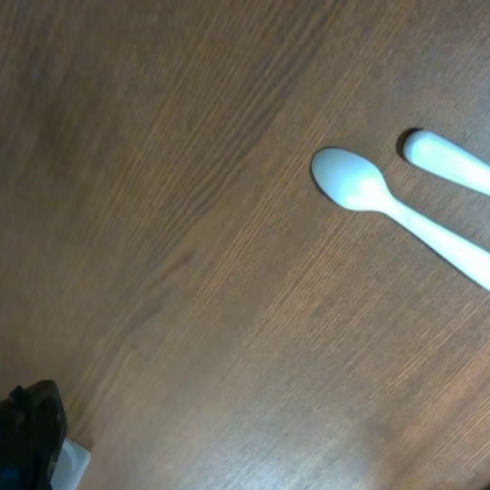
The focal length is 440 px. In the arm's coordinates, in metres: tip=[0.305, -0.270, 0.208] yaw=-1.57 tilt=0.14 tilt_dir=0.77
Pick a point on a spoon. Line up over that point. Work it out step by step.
Spoon: at (349, 177)
Where the gripper would land: (309, 192)
Offset right in the picture ≈ 0.025 m
Offset up in the picture ≈ 0.013 m
Picture right, in the arm's axes = (cos(yaw), sin(yaw)) = (cos(-1.57), sin(-1.57)) = (0.001, -1.000)
Picture up, in the arm's axes = (-sin(yaw), cos(yaw)) = (1.000, 0.001)
Move = offset right × picture right + offset up × picture up = 0.025 × (0.001, -1.000) + 0.013 × (1.000, 0.001) = (0.013, -0.025) m
Goal = tip + move = (0.305, -0.270) + (0.013, -0.025) = (0.318, -0.295) m
Distance to move = √(0.013² + (-0.025)²) = 0.028 m
Lined up before moving (within 0.02 m)? 0.028 ≥ 0.02, so no
